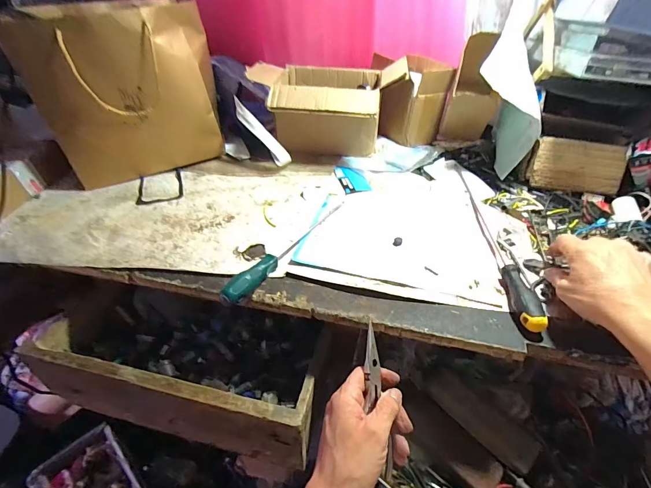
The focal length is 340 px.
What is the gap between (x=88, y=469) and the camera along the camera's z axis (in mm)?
840

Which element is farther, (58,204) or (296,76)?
(296,76)

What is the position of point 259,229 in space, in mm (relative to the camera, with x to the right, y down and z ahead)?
(-105, -24, 549)

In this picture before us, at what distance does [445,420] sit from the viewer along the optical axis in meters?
0.470

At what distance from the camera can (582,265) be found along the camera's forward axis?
36.1cm

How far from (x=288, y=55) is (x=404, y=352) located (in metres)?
0.692

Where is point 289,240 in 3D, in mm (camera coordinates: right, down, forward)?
(-54, -5, 518)

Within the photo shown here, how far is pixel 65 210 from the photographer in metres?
0.585

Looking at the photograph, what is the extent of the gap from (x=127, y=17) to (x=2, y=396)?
1.084 m

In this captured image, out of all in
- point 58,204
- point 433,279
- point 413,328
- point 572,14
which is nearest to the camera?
point 413,328

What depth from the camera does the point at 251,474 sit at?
2.809ft

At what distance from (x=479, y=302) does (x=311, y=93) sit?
1.553 ft

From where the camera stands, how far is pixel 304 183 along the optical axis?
2.196 ft

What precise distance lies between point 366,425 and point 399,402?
5.1 cm

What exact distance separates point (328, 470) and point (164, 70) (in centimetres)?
61.8

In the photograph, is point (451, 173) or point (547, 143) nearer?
point (547, 143)

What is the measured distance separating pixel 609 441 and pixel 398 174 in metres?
0.509

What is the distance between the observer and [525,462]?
1.408 ft

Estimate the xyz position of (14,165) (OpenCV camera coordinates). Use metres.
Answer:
(-0.538, -0.137, 0.593)

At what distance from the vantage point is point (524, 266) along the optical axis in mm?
479

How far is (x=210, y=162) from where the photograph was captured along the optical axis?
71.9 centimetres

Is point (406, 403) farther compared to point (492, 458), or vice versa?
point (406, 403)

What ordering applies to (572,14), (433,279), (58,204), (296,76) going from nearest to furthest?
(433,279)
(572,14)
(58,204)
(296,76)
